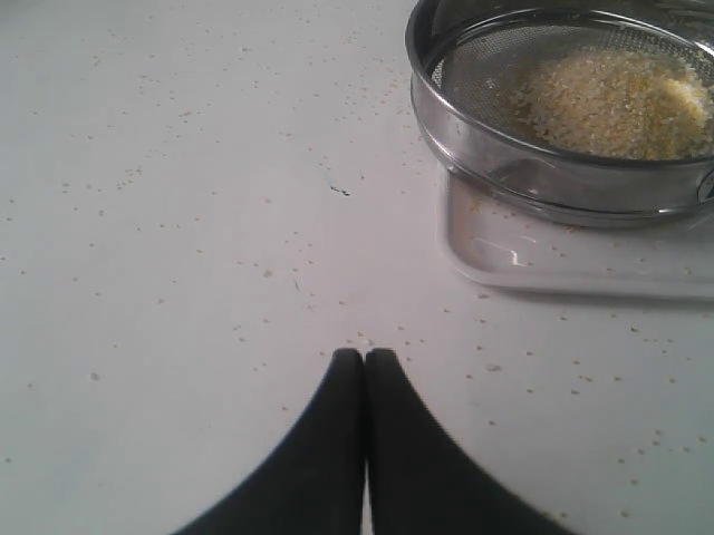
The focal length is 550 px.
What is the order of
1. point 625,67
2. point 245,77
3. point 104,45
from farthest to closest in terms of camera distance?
1. point 104,45
2. point 245,77
3. point 625,67

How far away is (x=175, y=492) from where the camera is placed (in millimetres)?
218

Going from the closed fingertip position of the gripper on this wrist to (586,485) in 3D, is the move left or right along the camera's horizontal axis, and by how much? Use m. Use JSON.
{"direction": "right", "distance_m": 0.084}

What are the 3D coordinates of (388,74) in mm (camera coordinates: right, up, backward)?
(24, 120, -391)

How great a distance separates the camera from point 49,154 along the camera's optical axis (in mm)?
365

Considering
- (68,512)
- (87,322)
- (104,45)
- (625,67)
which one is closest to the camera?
(68,512)

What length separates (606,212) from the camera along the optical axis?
260 millimetres

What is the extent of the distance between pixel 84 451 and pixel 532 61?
0.332 meters

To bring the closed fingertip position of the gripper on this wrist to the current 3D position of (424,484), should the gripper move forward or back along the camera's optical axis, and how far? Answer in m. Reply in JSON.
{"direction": "back", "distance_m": 0.050}

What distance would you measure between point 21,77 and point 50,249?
20.0 cm

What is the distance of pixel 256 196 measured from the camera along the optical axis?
0.323 m

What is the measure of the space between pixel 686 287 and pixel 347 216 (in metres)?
0.169

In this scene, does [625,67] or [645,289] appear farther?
[625,67]

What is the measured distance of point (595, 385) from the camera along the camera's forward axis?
9.15 inches

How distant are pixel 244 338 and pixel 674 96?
265 millimetres

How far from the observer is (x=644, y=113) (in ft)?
0.973

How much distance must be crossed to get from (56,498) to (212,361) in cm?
7.8

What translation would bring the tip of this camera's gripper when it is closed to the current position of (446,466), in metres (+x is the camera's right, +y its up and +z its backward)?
(0.011, 0.002, 0.046)

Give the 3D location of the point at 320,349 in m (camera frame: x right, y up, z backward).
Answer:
(-0.016, -0.049, -0.254)

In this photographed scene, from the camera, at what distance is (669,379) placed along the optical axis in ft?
0.760

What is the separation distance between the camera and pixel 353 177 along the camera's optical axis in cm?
32.7

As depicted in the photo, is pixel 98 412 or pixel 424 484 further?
pixel 98 412

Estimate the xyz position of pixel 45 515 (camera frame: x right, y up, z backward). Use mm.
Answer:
(-121, -106, -216)

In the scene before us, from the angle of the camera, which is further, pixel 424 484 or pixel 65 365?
pixel 65 365

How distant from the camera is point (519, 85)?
1.118ft

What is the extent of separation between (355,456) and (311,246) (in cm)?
22.0

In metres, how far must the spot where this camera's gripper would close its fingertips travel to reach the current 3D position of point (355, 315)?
0.145
